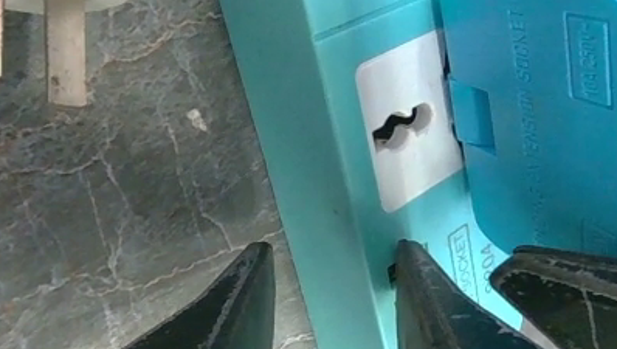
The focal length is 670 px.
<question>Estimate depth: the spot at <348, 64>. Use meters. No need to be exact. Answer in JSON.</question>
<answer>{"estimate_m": 0.13}</answer>
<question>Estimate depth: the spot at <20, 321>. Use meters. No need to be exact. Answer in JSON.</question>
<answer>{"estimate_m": 0.13}</answer>
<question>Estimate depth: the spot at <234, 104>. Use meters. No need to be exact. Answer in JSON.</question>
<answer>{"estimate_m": 0.15}</answer>
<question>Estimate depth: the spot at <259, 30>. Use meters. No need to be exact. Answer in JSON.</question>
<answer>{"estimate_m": 0.13}</answer>
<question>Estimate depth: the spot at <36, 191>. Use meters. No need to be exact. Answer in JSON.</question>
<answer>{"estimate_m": 0.13}</answer>
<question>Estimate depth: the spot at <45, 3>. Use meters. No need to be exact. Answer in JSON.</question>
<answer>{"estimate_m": 0.11}</answer>
